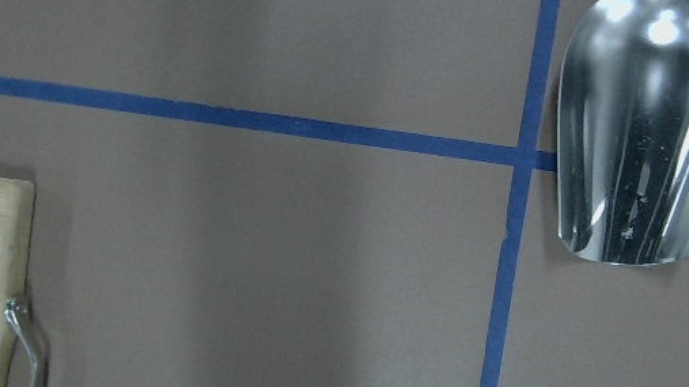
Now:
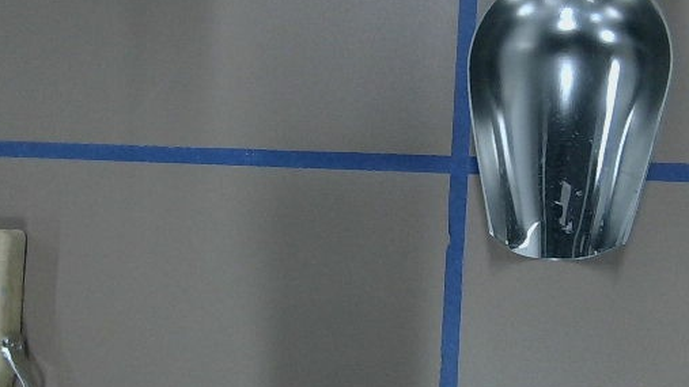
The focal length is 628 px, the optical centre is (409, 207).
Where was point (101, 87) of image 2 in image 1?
[133, 30]
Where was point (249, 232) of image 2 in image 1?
[292, 207]
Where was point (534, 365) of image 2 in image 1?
[577, 365]
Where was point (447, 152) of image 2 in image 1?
[514, 144]
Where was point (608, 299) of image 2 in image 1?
[656, 306]
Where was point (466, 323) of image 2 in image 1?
[514, 319]
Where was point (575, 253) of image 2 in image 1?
[639, 260]
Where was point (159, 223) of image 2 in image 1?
[192, 188]
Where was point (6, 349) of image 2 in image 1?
[10, 312]
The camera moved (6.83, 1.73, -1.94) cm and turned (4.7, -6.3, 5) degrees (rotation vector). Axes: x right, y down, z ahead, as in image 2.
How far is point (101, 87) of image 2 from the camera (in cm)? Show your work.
Same point in image 1: (133, 30)
Lens distortion: small
Without the rotation = (133, 30) rotated by (-4.7, 6.3, -5) degrees = (205, 111)
Disparity in x = 205 - 101 = 104 px
Pixels from centre = 205 - 409 = -204 px
Depth = (focal length × move right - pixels from centre × move ahead) / disparity = (628 × 6.83 - (-204) × (-1.94)) / 104 = (4289.24 - 395.76) / 104 = 3893.48 / 104 = 37.4 cm
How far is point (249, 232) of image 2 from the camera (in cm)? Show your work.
Same point in image 1: (292, 207)
Lens distortion: small
Without the rotation = (292, 207) rotated by (-4.7, 6.3, -5) degrees = (365, 265)
Disparity in x = 365 - 249 = 116 px
Pixels from centre = 365 - 409 = -44 px
Depth = (focal length × move right - pixels from centre × move ahead) / disparity = (628 × 6.83 - (-44) × (-1.94)) / 116 = (4289.24 - 85.36) / 116 = 4203.88 / 116 = 36.2 cm
